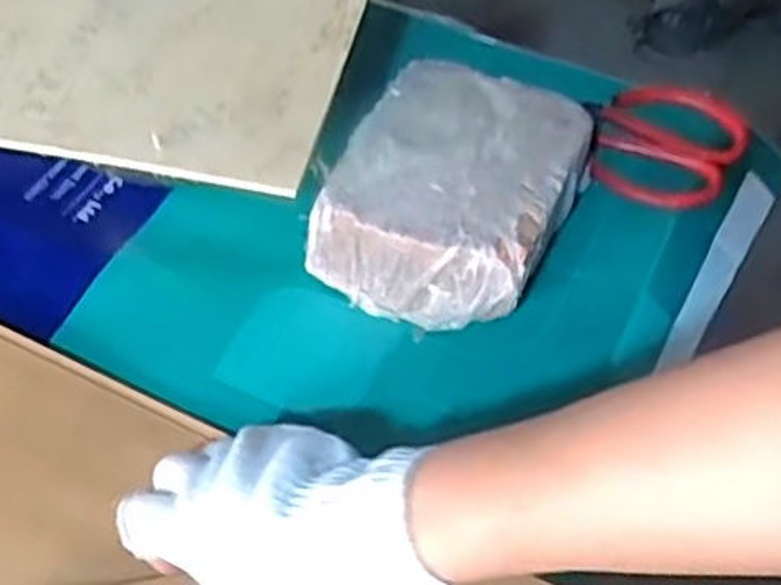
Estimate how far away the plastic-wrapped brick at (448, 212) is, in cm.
54.2
